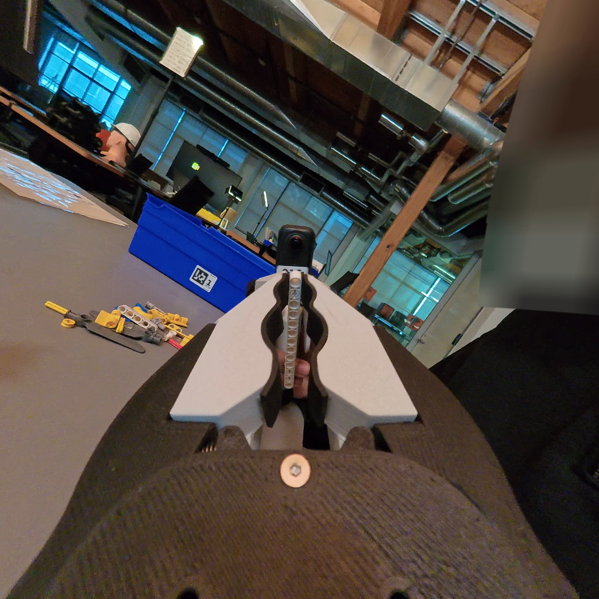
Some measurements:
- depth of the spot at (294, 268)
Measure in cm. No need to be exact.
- around 31 centimeters
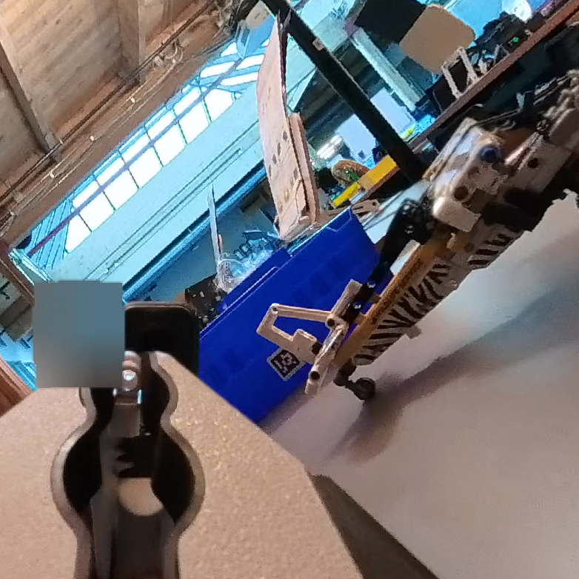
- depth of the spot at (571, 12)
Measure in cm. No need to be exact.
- around 251 centimeters
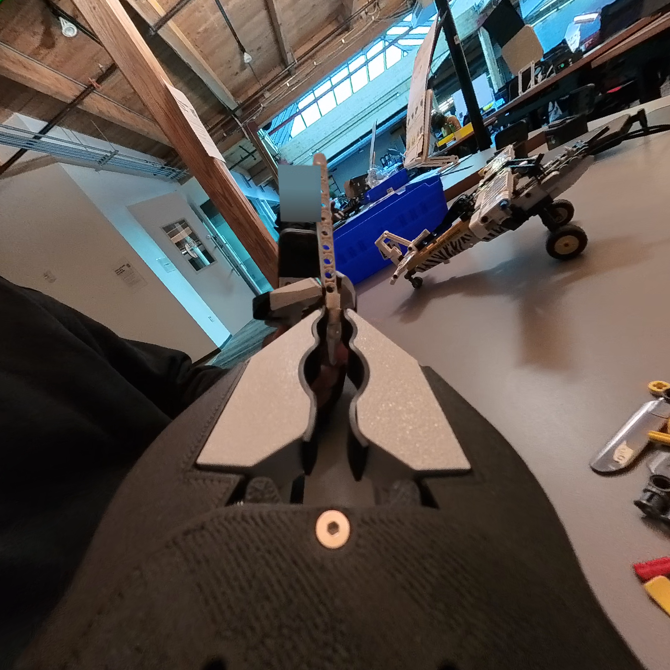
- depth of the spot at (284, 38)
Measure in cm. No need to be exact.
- around 410 centimeters
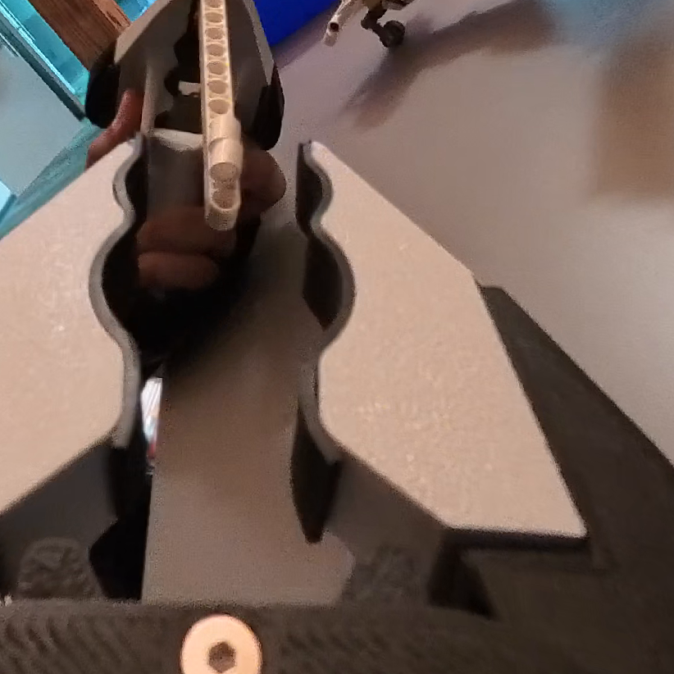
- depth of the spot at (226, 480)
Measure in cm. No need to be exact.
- around 23 centimeters
